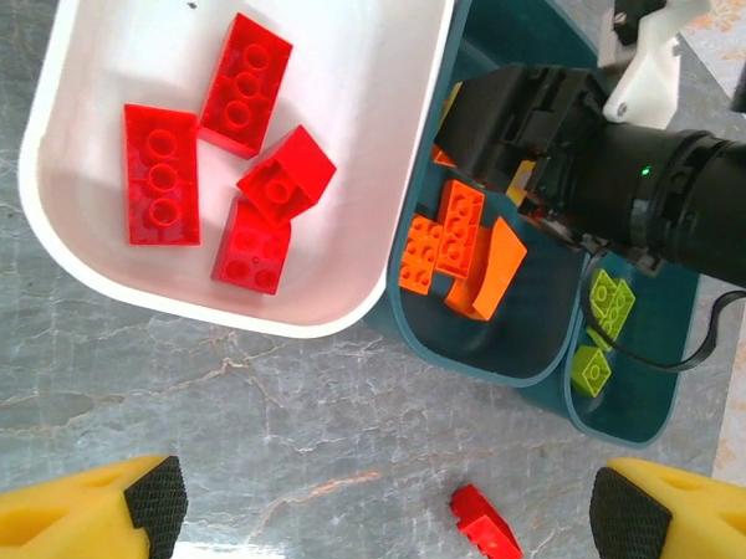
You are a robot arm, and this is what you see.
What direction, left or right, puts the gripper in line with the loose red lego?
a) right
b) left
a
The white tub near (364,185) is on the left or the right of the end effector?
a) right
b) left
b
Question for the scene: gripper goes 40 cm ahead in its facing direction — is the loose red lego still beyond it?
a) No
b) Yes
a
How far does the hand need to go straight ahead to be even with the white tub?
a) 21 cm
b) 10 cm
a
